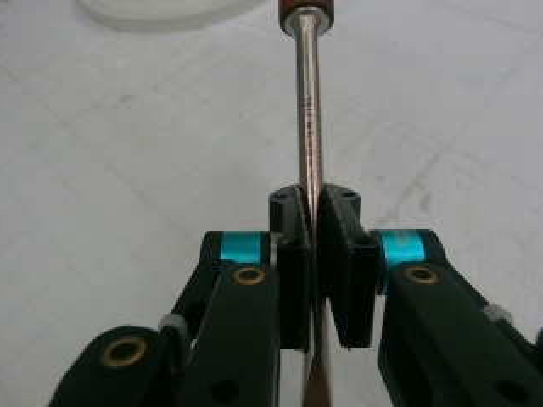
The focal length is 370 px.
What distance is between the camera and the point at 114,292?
16.8 cm

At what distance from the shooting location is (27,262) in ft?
0.598

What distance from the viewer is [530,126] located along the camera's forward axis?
0.196 m

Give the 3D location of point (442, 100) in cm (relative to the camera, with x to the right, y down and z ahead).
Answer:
(10.0, -6.0, 21.4)

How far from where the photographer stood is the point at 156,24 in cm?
28.4

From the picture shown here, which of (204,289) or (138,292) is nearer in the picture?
(204,289)

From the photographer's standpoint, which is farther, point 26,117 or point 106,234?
point 26,117

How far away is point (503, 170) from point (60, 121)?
0.866ft

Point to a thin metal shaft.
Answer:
(307, 102)

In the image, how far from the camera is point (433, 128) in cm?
20.3

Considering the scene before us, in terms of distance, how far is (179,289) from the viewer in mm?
166

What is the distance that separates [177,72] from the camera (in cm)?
25.8

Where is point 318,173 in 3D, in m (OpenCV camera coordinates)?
(0.013, -0.008, 0.100)

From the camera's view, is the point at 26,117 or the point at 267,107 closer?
the point at 267,107

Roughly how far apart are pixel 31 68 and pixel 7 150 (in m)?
0.088

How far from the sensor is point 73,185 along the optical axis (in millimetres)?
208

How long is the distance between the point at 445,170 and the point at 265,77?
0.419 feet

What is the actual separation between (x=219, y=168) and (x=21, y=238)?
10.9cm
